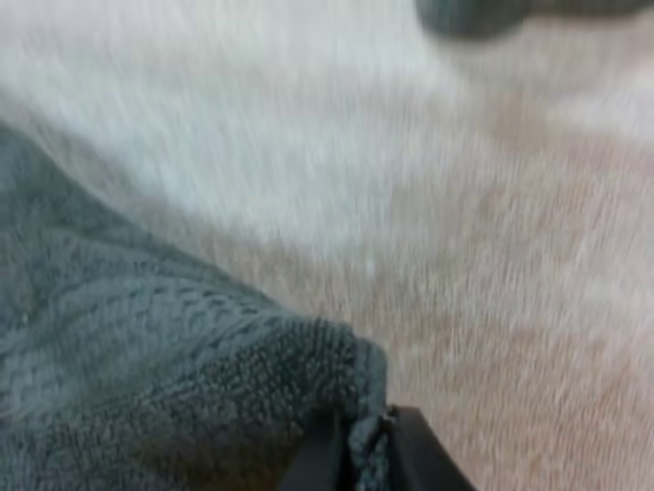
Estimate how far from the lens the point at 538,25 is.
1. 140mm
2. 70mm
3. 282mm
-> 3. 282mm
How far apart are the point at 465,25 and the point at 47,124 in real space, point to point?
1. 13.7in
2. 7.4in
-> 2. 7.4in
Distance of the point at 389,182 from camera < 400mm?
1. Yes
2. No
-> 1. Yes
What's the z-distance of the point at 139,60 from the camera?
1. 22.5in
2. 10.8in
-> 2. 10.8in
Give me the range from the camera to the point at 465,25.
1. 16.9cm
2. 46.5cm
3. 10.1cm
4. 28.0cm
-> 4. 28.0cm
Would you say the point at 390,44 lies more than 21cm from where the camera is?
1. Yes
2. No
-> 1. Yes
